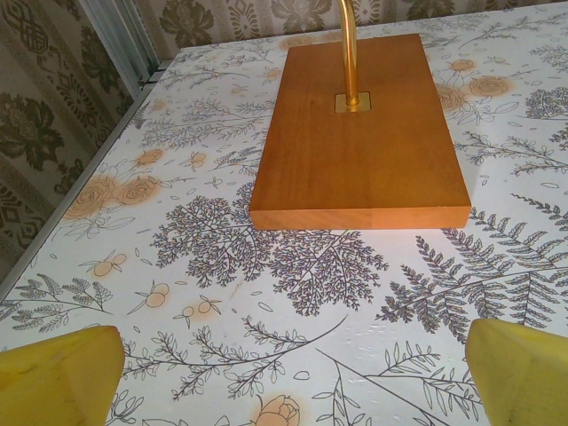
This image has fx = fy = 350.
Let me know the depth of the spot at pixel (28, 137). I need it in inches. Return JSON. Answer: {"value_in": 12.4}
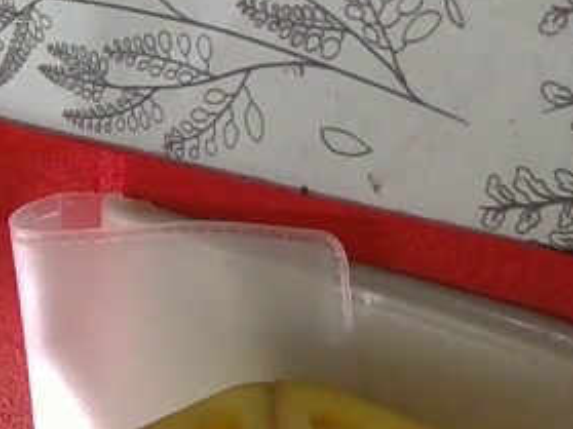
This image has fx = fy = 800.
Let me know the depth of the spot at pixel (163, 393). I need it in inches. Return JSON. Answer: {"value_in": 4.3}
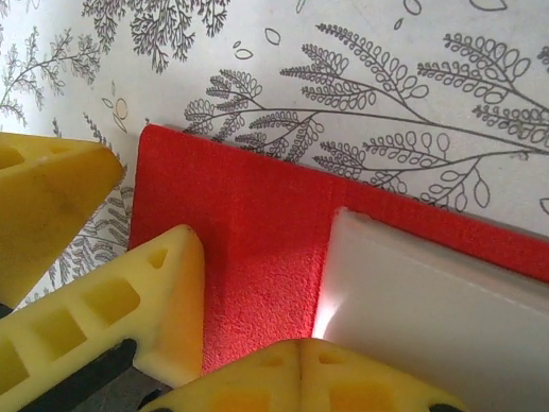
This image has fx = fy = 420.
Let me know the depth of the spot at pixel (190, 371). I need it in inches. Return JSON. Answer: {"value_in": 4.0}
